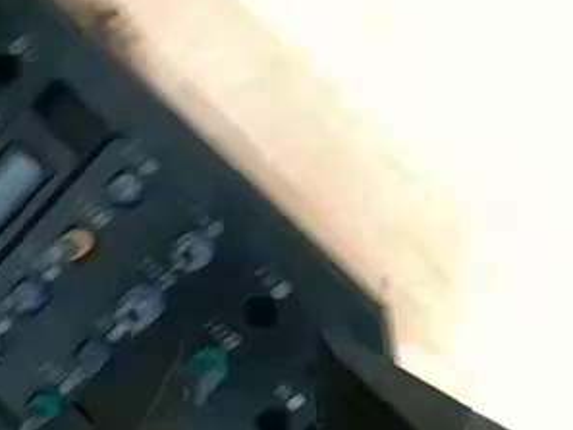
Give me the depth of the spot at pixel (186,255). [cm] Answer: It's roughly 12.8 centimeters from the lens.
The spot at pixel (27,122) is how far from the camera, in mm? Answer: I'd estimate 123 millimeters.
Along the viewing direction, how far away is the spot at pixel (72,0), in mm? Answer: It's roughly 142 millimeters from the lens.
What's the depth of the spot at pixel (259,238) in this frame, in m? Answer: 0.130 meters or so.
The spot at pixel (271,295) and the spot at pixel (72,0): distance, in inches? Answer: Looks like 3.3 inches.
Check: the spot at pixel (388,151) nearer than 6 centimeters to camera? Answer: no
